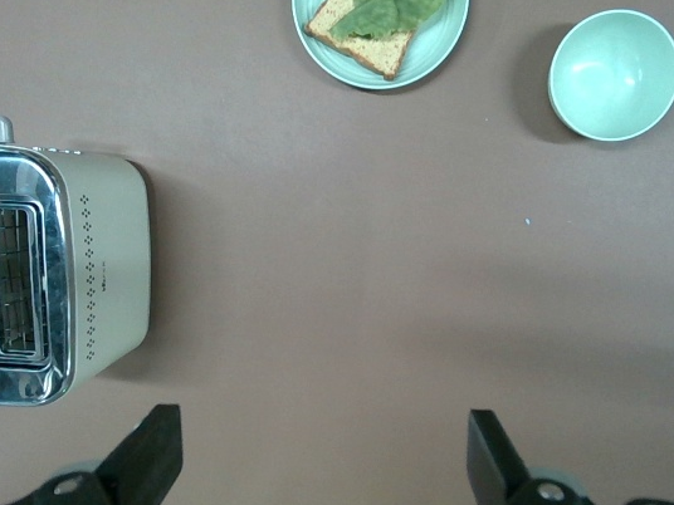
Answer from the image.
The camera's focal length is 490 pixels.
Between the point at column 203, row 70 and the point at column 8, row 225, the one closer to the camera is the point at column 8, row 225.
